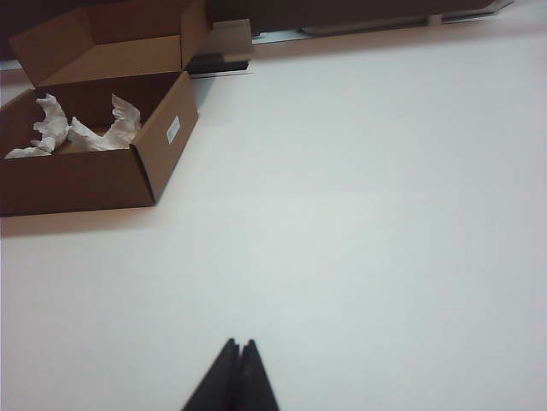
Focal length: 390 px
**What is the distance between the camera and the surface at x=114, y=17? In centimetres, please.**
It's about 60cm away.

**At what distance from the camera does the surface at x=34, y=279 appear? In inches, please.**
It's roughly 12in from the lens.

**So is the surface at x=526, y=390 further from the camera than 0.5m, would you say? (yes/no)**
no

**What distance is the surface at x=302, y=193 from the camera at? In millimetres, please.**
338mm from the camera.

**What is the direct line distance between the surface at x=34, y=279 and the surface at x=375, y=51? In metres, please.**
0.54m or so.

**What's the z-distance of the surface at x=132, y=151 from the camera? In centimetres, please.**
It's roughly 31cm from the lens.

